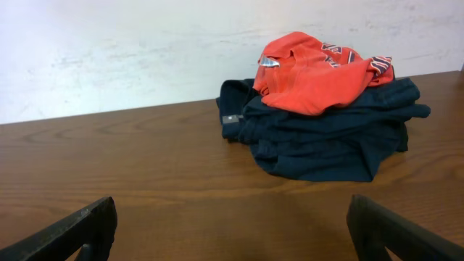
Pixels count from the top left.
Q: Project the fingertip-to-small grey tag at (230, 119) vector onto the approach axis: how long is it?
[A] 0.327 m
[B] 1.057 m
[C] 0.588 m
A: A
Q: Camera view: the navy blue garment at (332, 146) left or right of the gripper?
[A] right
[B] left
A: A
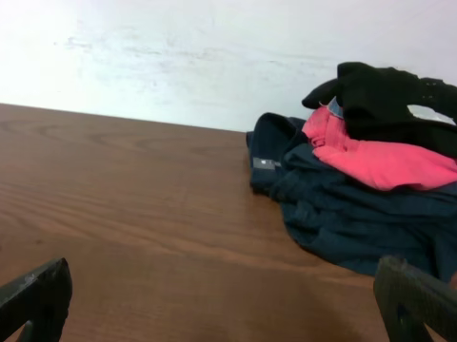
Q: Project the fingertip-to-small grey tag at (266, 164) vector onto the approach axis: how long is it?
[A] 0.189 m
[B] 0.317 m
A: B
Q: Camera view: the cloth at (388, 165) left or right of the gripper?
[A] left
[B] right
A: B
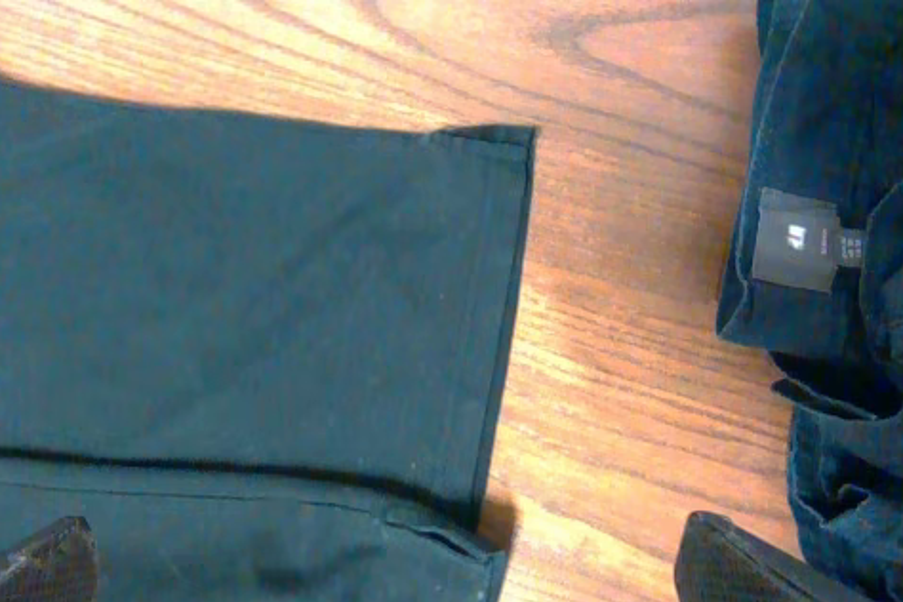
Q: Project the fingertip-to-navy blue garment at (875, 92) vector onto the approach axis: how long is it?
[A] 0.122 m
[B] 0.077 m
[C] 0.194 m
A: C
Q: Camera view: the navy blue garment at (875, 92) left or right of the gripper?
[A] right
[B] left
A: A
